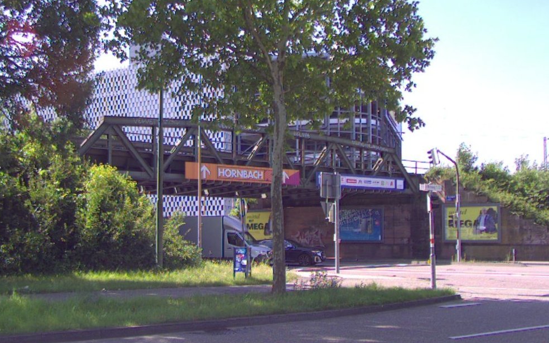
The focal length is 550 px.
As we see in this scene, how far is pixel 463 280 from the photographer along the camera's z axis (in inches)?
857

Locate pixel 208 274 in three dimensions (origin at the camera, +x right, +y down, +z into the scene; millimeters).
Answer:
(-2376, 3538, 19340)

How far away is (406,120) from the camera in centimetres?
1648

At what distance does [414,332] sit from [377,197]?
3975 cm

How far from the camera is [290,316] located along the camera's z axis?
11.1 meters

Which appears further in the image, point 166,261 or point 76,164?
point 76,164

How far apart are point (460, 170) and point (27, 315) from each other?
42610 mm

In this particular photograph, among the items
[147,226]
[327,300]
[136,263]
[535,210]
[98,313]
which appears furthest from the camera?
[535,210]

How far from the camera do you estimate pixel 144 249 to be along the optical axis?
21.9m

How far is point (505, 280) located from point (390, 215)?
24.5m

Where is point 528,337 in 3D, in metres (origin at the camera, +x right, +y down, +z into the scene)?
(3.85, 2.49, 9.03)

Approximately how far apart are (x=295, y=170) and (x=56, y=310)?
30.0m

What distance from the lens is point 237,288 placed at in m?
16.0

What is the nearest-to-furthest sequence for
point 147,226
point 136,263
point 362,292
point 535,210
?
point 362,292 < point 136,263 < point 147,226 < point 535,210

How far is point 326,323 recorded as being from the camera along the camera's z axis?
10.5m

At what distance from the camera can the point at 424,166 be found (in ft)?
155

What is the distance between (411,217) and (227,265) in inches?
1055

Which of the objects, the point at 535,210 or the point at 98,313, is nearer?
the point at 98,313

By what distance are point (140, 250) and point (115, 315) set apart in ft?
40.9

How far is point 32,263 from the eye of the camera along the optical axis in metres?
19.1

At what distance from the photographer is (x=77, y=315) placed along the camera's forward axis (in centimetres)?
937

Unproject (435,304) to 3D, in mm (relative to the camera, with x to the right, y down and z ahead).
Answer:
(3749, 3061, 13580)

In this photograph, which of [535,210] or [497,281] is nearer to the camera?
[497,281]
